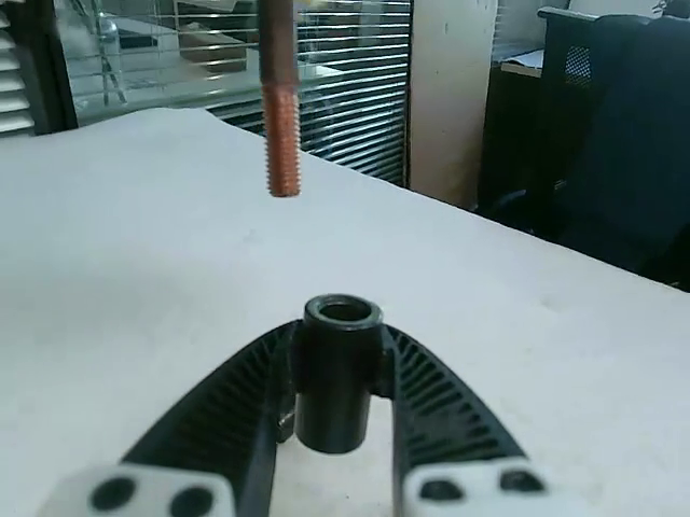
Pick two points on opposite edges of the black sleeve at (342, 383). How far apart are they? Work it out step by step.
Physical span ≈ 4.3 cm
Opposite edges: (342, 294), (342, 452)
Span in the image = 452 - 294 = 158 px
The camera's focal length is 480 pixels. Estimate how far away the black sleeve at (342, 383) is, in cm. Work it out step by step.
Distance = focal length · physical span / span in the image = 480 · 4.3 / 158 = 13.1 cm
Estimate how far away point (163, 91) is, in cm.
85.1
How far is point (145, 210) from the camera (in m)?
0.439
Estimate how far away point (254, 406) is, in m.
0.096
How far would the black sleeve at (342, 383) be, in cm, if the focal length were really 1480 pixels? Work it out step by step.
Distance = focal length · physical span / span in the image = 1480 · 4.3 / 158 = 40.3 cm
